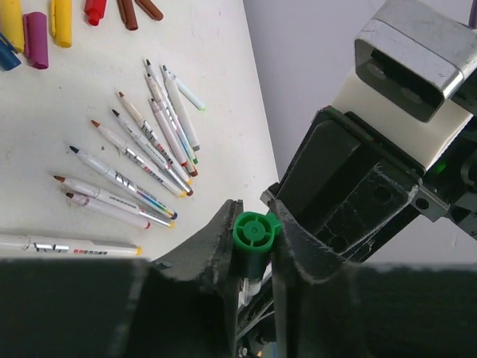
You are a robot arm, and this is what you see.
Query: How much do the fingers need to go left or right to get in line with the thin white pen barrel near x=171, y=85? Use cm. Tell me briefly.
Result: Close to 10.6 centimeters left.
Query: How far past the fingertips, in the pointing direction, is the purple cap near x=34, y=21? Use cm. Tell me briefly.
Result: The purple cap near x=34, y=21: 14.4 centimeters.
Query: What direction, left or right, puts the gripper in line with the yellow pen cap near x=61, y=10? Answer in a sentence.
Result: I'm going with left.
